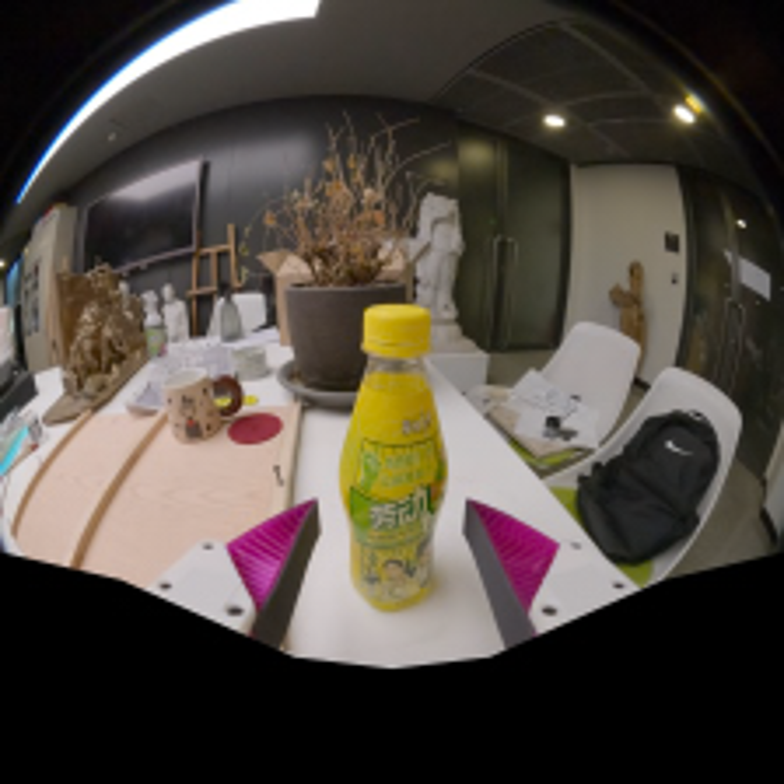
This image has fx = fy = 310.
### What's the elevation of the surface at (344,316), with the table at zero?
Its height is 158 mm.

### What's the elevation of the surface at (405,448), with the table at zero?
It's 163 mm up.

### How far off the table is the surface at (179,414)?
Its height is 51 mm.

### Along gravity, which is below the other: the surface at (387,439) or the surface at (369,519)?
The surface at (369,519) is lower.

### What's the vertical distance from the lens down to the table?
The camera is at 247 mm.

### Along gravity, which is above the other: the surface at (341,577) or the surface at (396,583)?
The surface at (396,583) is higher.

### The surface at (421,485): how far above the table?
It's 142 mm up.

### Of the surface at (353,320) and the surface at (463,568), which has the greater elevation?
It's the surface at (353,320).

